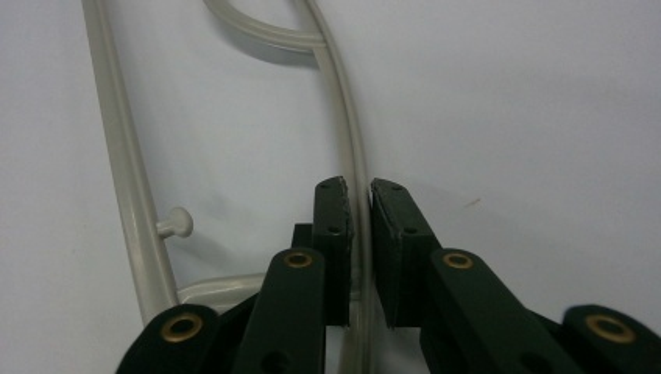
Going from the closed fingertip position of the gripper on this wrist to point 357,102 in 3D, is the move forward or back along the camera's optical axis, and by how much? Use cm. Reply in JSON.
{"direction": "forward", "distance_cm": 2.6}

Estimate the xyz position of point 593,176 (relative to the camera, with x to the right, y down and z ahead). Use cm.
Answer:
(8.7, -0.3, 11.1)

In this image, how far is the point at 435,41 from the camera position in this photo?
0.15 metres

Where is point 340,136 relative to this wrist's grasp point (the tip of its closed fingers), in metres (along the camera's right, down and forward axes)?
(-0.005, -0.025, 0.010)

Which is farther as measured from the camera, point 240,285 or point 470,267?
point 240,285

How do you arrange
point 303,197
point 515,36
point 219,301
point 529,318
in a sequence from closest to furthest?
1. point 529,318
2. point 219,301
3. point 303,197
4. point 515,36

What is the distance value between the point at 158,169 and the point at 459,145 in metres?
0.12

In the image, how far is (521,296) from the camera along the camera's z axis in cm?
9.8

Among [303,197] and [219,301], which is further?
[303,197]

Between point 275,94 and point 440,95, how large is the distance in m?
0.07

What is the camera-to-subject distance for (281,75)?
15.0 centimetres

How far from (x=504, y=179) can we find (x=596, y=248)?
0.03 metres

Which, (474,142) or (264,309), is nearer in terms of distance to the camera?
(264,309)

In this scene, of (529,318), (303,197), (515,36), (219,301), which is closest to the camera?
(529,318)

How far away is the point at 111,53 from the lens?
16.7 centimetres

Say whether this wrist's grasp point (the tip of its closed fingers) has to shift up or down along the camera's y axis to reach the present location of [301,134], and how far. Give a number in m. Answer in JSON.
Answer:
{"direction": "up", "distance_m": 0.027}

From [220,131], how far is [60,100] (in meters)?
0.09

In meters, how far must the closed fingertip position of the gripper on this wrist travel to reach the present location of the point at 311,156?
0.03

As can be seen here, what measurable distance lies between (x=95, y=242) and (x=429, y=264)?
0.12m

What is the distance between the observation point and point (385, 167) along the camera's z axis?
0.12m

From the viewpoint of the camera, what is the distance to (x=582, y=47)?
134mm

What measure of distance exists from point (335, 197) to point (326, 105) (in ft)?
0.21

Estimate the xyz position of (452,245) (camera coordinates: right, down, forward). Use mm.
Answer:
(39, 19, 107)

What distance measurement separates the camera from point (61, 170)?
5.65 inches

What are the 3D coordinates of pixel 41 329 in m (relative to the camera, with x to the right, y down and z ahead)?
(-0.097, 0.048, 0.113)

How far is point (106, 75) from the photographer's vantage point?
0.16 meters

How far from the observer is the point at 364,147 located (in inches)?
4.91
